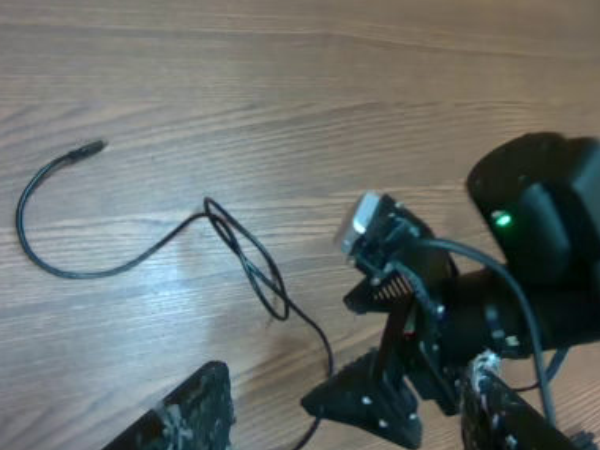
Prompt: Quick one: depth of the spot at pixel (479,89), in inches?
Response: 29.8 inches

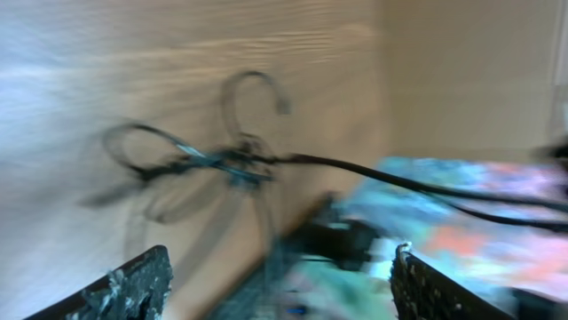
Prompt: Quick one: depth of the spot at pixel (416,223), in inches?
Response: 43.2 inches

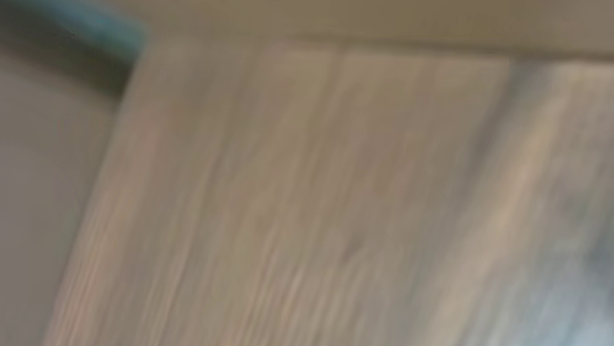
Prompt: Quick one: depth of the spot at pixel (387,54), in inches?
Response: 13.0 inches

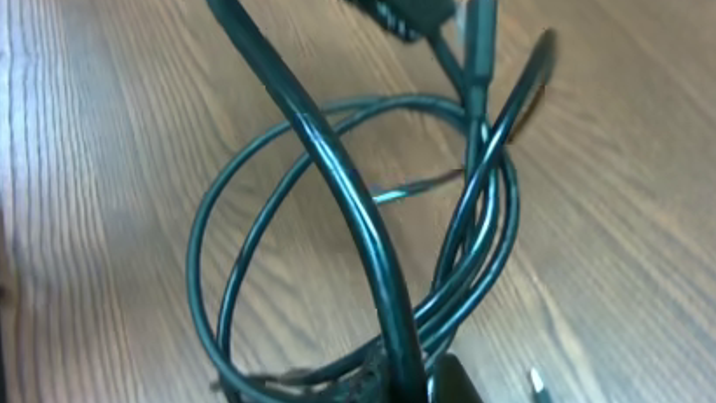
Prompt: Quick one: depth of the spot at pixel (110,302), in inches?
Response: 17.7 inches

